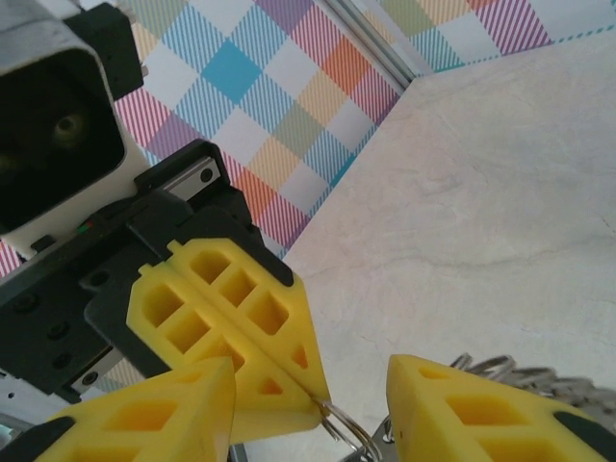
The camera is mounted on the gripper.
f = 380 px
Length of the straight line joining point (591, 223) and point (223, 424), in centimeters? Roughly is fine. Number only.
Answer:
37
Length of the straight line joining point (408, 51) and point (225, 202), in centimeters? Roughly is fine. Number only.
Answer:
75
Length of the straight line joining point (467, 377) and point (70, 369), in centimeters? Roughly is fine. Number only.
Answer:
13
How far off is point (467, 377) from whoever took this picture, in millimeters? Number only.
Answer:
75
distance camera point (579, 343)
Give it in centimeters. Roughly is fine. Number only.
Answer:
29
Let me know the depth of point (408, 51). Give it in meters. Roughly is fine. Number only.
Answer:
0.77
